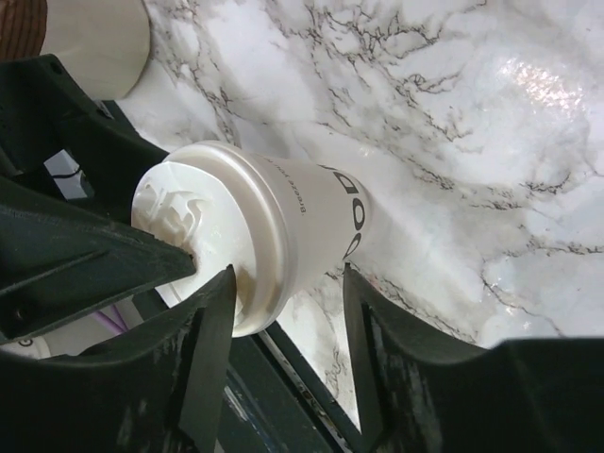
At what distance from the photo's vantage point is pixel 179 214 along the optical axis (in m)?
0.159

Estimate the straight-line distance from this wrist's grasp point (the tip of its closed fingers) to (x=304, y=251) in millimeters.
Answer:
14

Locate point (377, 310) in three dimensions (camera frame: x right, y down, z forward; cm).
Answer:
(1.9, 2.2, 9.8)

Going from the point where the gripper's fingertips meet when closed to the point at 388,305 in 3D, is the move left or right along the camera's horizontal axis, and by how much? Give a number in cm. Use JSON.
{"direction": "right", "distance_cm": 2.9}

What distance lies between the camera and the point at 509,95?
189 mm

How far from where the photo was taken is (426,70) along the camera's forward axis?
0.688ft

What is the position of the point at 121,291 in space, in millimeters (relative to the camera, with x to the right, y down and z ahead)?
(-80, 27, 160)

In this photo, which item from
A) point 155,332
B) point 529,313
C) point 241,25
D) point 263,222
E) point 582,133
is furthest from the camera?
point 241,25

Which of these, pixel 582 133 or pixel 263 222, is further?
pixel 582 133

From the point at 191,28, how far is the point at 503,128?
0.850ft

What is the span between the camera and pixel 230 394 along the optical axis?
0.349 metres

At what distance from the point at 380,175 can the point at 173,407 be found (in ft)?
0.622

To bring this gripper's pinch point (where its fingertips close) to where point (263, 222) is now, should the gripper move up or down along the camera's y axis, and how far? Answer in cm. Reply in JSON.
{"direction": "up", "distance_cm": 2.2}

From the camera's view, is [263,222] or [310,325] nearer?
[263,222]

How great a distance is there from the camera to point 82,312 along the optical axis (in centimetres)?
15.7

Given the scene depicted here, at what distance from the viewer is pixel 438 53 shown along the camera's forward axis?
0.205 m

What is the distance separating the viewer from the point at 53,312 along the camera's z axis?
15.7 centimetres

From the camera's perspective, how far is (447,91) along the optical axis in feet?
0.673

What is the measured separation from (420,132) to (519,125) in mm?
51

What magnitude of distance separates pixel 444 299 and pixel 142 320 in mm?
336

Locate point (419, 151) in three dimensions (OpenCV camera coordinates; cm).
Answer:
(6.8, -4.6, 21.9)

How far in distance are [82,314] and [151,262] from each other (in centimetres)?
3.8

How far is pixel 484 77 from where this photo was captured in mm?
194

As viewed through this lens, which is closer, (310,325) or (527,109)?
(527,109)

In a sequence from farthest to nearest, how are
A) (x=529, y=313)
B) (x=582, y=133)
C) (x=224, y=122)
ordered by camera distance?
(x=224, y=122)
(x=529, y=313)
(x=582, y=133)

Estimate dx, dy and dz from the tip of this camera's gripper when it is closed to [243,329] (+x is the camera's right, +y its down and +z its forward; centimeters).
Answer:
(-1.9, 2.3, 0.6)

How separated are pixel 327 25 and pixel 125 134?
0.145 m
